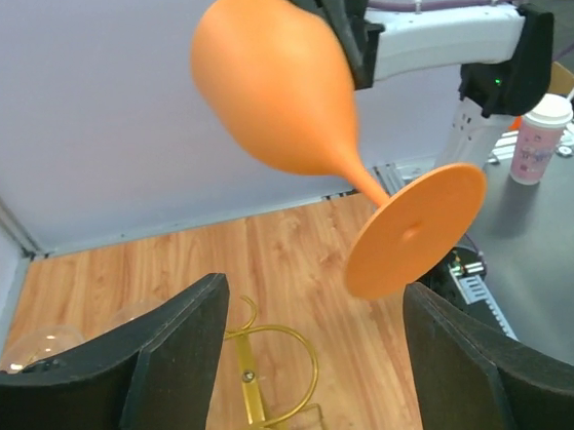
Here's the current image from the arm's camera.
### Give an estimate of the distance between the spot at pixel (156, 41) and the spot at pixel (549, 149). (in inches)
Approximately 28.9 inches.

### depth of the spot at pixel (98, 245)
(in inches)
It's 37.1 inches away.

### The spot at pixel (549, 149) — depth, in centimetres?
It's roughly 81.9 centimetres from the lens.

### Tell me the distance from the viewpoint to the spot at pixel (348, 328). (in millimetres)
718 millimetres from the camera.

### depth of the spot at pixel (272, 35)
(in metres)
That's 0.233 metres.

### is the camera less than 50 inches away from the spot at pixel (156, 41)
Yes

